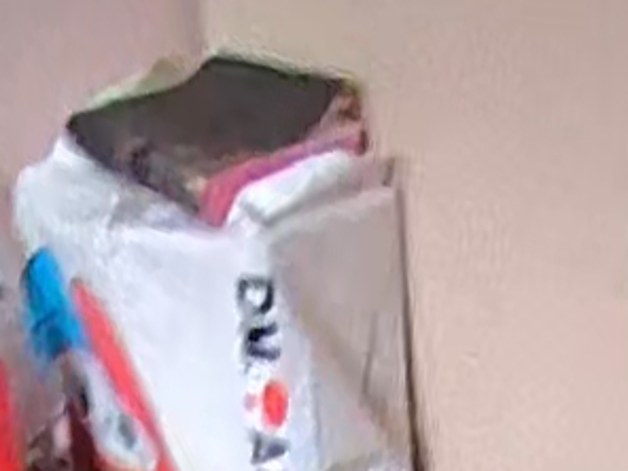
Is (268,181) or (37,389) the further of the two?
(37,389)

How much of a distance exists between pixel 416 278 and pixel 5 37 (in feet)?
1.252

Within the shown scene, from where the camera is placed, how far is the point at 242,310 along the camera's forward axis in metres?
1.007

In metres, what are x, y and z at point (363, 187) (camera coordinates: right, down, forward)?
(0.036, -0.035, 1.066)

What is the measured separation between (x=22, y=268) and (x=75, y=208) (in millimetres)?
92

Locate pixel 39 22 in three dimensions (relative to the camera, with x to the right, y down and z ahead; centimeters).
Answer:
(-21.6, -16.9, 117.9)

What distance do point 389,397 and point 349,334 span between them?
0.071 m

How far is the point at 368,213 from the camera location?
41.98 inches

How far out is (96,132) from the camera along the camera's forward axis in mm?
1156

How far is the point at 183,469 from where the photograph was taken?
1.133 meters

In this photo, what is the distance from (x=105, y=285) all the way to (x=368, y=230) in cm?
19.4

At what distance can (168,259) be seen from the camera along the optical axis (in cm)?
100.9

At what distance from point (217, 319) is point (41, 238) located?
0.214 metres

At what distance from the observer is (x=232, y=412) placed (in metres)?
1.059

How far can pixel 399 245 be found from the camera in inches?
42.32

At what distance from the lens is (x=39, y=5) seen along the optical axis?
3.890 ft

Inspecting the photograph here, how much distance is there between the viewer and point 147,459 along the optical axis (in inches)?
46.83

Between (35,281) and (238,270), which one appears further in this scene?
(35,281)

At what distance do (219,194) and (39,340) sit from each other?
255 millimetres

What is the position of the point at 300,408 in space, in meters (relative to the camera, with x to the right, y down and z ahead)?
(-0.009, 0.123, 1.056)

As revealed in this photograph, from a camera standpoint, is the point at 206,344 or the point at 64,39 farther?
the point at 64,39
